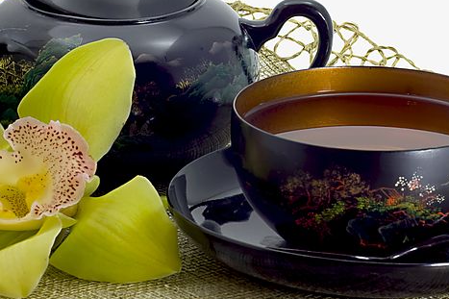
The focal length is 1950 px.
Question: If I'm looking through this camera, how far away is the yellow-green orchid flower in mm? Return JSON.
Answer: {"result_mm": 698}

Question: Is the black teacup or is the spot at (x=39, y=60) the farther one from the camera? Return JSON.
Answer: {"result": "spot at (x=39, y=60)"}

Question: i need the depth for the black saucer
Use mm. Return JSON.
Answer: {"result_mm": 652}

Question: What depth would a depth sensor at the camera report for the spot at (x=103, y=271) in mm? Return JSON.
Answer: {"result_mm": 695}

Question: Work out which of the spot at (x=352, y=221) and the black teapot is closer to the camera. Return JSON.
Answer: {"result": "spot at (x=352, y=221)"}

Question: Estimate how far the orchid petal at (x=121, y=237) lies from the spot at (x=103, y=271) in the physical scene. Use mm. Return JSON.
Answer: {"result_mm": 14}

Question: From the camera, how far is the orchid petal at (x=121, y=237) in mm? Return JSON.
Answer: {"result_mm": 694}

